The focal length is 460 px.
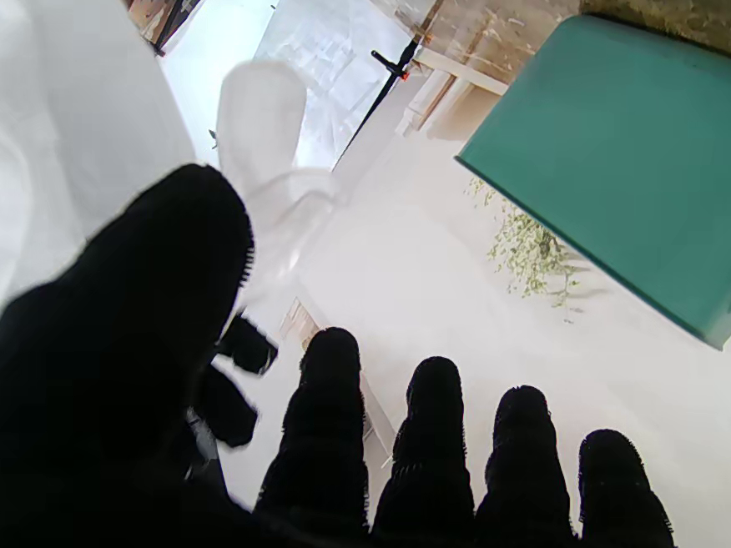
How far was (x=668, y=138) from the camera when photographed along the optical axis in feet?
0.878

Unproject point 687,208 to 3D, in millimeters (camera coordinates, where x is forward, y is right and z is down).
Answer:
(253, 188, -39)

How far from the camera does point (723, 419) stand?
0.493 meters

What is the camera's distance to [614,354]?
1.990 ft

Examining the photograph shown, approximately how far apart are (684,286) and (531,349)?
1.561 feet

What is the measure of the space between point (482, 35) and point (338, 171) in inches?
29.91

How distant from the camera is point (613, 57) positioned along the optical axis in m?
0.303

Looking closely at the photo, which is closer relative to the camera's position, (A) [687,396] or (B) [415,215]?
(A) [687,396]

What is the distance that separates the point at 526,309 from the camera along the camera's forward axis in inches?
28.61

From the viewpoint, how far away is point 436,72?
1087 millimetres

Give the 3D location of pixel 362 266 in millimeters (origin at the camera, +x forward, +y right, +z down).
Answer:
(1100, -3, -18)

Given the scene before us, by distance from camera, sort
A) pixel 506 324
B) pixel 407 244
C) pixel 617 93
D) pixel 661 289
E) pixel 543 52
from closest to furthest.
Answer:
pixel 661 289 → pixel 617 93 → pixel 543 52 → pixel 506 324 → pixel 407 244

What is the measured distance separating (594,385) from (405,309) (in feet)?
1.361

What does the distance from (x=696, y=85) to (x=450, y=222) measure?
647mm

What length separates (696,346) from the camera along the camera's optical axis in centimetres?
53.3

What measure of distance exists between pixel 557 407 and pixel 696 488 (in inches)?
7.52

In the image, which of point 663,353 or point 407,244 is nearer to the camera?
point 663,353

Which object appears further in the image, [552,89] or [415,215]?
[415,215]

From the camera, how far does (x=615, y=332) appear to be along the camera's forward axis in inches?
24.19

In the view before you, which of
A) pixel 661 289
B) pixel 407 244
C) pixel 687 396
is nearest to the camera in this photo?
pixel 661 289

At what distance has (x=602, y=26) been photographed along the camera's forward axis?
1.036 ft

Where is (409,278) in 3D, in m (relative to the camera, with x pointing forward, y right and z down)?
(0.960, 0.095, 0.009)

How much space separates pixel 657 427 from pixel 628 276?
397mm
